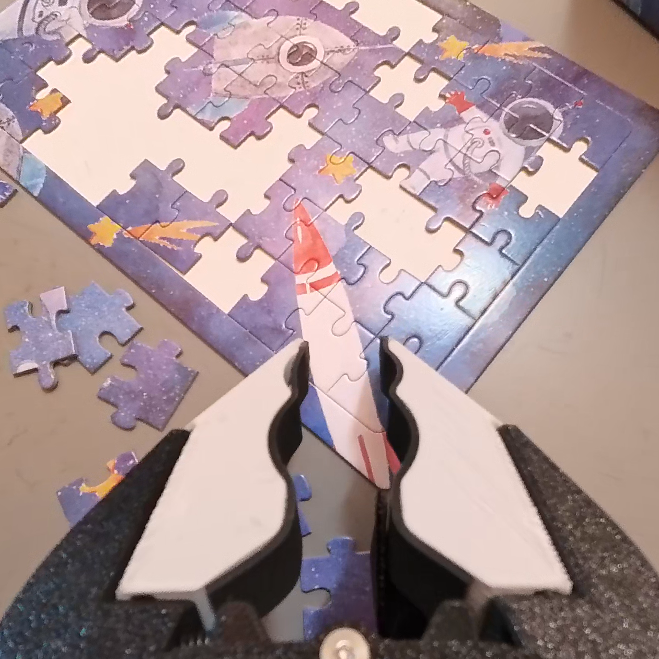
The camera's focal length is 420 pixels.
closer one? the spot at [126, 346] / the spot at [474, 414]
the spot at [474, 414]
What's the distance from my viewpoint to the spot at [50, 469]?
16.0 cm
Compare the spot at [129, 109] with the spot at [342, 312]: which one is closer to the camera?
the spot at [342, 312]
